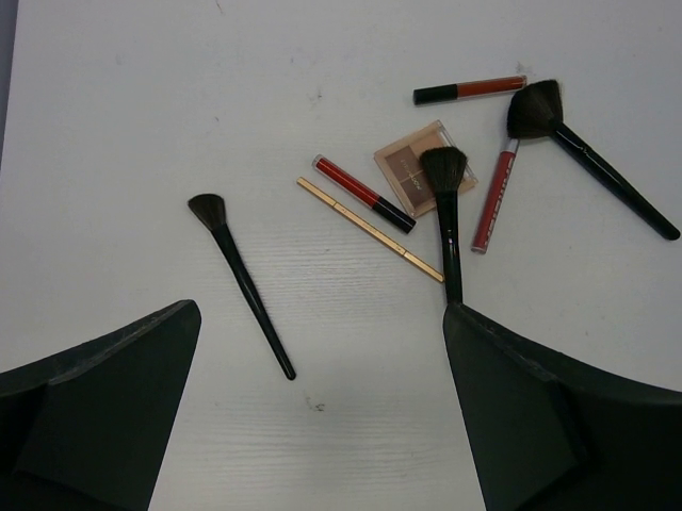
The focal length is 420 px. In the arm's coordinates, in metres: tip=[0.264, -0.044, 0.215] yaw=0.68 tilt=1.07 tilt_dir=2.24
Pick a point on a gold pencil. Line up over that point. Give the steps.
Gold pencil: at (342, 210)
Where the gripper would land: (325, 328)
Gap right in the image ≈ 0.015 m
Gap up in the image ≈ 0.100 m
Image right, in the arm's axes = (cos(yaw), sin(yaw)) = (cos(0.68), sin(0.68)) = (0.778, 0.629)
Image up, in the arm's axes = (-sin(yaw), cos(yaw)) = (-0.629, 0.778)
Move = gap right × image right + gap up × image up = 0.015 × (0.778, 0.629) + 0.100 × (-0.629, 0.778) = (-0.051, 0.087) m
New position = tip + move = (0.264, -0.044) + (-0.051, 0.087) = (0.213, 0.043) m
Length of the move = √((-0.051)² + 0.087²) = 0.101 m
Lined up already (within 0.02 m)? 0.101 ≥ 0.02, so no
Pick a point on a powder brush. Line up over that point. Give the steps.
Powder brush: at (536, 111)
Where the gripper would land: (325, 328)
Gap right in the image ≈ 0.183 m
Gap up in the image ≈ 0.186 m
Image right, in the arm's axes = (cos(yaw), sin(yaw)) = (cos(0.68), sin(0.68)) = (0.778, 0.629)
Image up, in the arm's axes = (-sin(yaw), cos(yaw)) = (-0.629, 0.778)
Move = gap right × image right + gap up × image up = 0.183 × (0.778, 0.629) + 0.186 × (-0.629, 0.778) = (0.025, 0.260) m
New position = tip + move = (0.264, -0.044) + (0.025, 0.260) = (0.289, 0.216) m
Length of the move = √(0.025² + 0.260²) = 0.261 m
Lined up already (within 0.02 m)? 0.261 ≥ 0.02, so no
